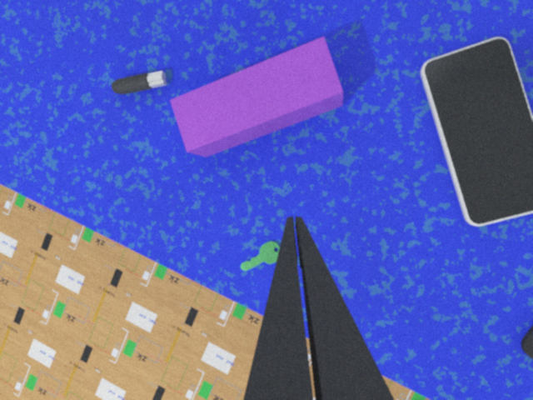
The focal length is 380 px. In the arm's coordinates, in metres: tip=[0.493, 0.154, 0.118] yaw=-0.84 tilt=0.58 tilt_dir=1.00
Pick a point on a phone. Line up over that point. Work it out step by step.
Phone: pixel (484, 129)
Where the gripper would land: (316, 207)
Gap right in the image ≈ 0.137 m
Gap up in the image ≈ 0.058 m
Image right, in the arm's axes = (cos(yaw), sin(yaw)) = (cos(-0.84), sin(-0.84)) = (0.667, -0.745)
Image up, in the arm's axes = (-sin(yaw), cos(yaw)) = (0.745, 0.667)
Move = gap right * image right + gap up * image up = 0.137 * (0.667, -0.745) + 0.058 * (0.745, 0.667) = (0.135, -0.063) m
New position = tip + move = (0.493, 0.154) + (0.135, -0.063) = (0.628, 0.091) m
Distance to move = sqrt(0.135^2 + (-0.063)^2) = 0.149 m
Lined up before the move (within 0.02 m)? 0.149 >= 0.02, so no
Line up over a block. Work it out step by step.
Block: pixel (259, 100)
Where the gripper would land: (316, 207)
Gap right in the image ≈ -0.039 m
Gap up in the image ≈ 0.086 m
Image right, in the arm's axes = (cos(yaw), sin(yaw)) = (cos(-0.84), sin(-0.84)) = (0.667, -0.745)
Image up, in the arm's axes = (-sin(yaw), cos(yaw)) = (0.745, 0.667)
Move = gap right * image right + gap up * image up = -0.039 * (0.667, -0.745) + 0.086 * (0.745, 0.667) = (0.038, 0.086) m
New position = tip + move = (0.493, 0.154) + (0.038, 0.086) = (0.531, 0.240) m
Distance to move = sqrt(0.038^2 + 0.086^2) = 0.094 m
Lined up before the move (within 0.02 m)? 0.094 >= 0.02, so no
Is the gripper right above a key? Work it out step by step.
Key: pixel (263, 256)
Where the gripper would land: (316, 207)
Gap right in the image ≈ -0.049 m
Gap up in the image ≈ -0.044 m
Image right, in the arm's axes = (cos(yaw), sin(yaw)) = (cos(-0.84), sin(-0.84)) = (0.667, -0.745)
Image up, in the arm's axes = (-sin(yaw), cos(yaw)) = (0.745, 0.667)
Move = gap right * image right + gap up * image up = -0.049 * (0.667, -0.745) + (-0.044) * (0.745, 0.667) = (-0.065, 0.007) m
New position = tip + move = (0.493, 0.154) + (-0.065, 0.007) = (0.428, 0.161) m
Distance to move = sqrt((-0.065)^2 + 0.007^2) = 0.065 m
Lined up (within 0.02 m)? 0.065 >= 0.02, so no
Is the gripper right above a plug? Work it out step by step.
Plug: pixel (139, 82)
Where the gripper would land: (316, 207)
Gap right in the image ≈ -0.159 m
Gap up in the image ≈ 0.119 m
Image right, in the arm's axes = (cos(yaw), sin(yaw)) = (cos(-0.84), sin(-0.84)) = (0.667, -0.745)
Image up, in the arm's axes = (-sin(yaw), cos(yaw)) = (0.745, 0.667)
Move = gap right * image right + gap up * image up = -0.159 * (0.667, -0.745) + 0.119 * (0.745, 0.667) = (-0.017, 0.198) m
New position = tip + move = (0.493, 0.154) + (-0.017, 0.198) = (0.476, 0.352) m
Distance to move = sqrt((-0.017)^2 + 0.198^2) = 0.199 m
Lined up (within 0.02 m)? 0.199 >= 0.02, so no
